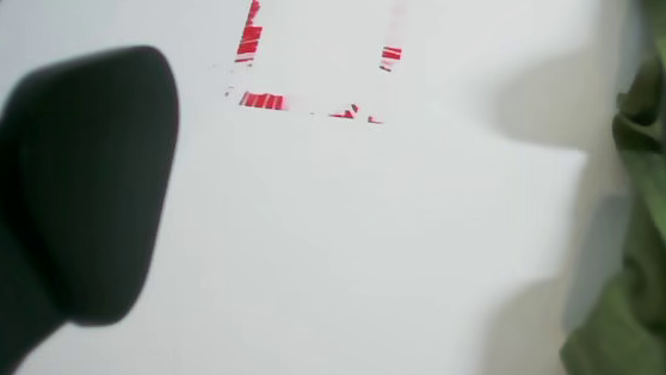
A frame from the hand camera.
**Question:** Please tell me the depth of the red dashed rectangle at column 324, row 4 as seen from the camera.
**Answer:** About 34.1 centimetres.

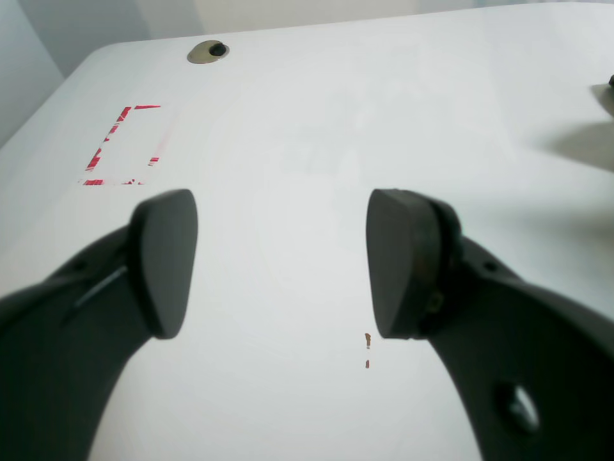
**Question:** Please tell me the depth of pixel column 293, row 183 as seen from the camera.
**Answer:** About 33.7 centimetres.

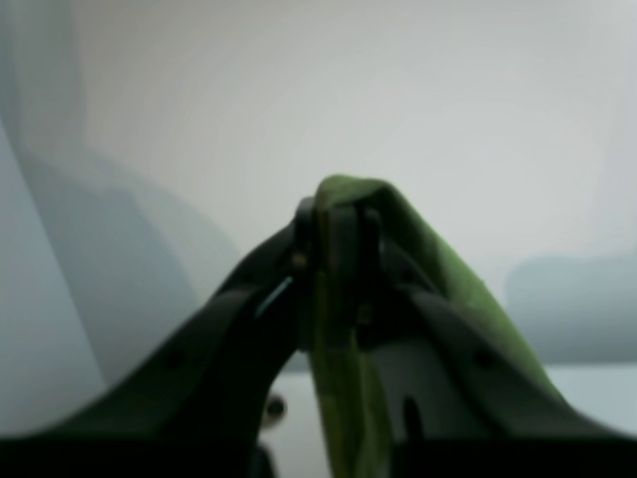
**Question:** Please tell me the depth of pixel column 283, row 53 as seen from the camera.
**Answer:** About 44.1 centimetres.

